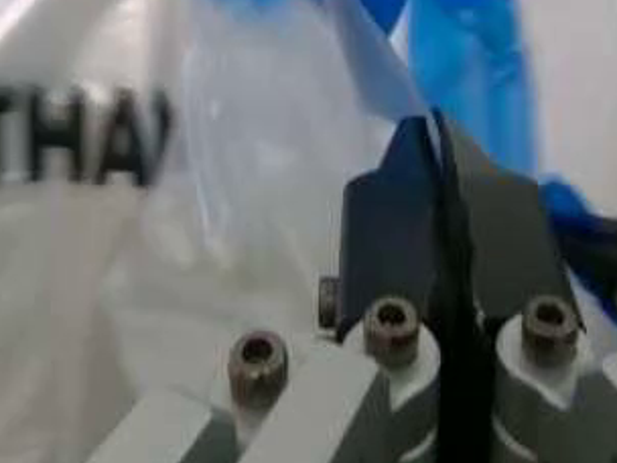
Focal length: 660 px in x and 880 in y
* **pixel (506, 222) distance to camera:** 105 mm
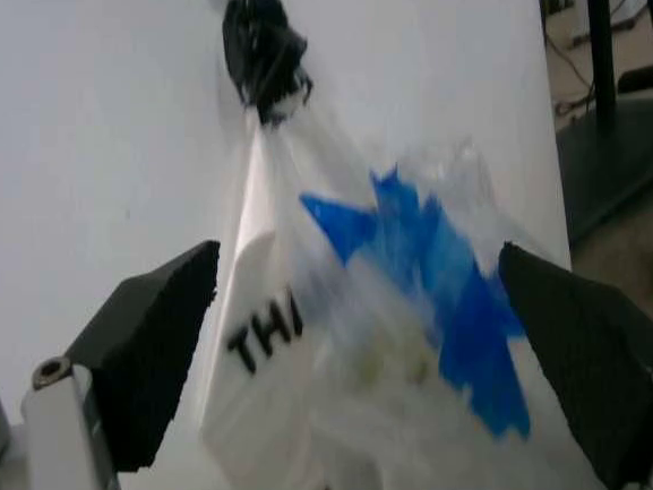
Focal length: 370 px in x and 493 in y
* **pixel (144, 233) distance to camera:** 257 mm
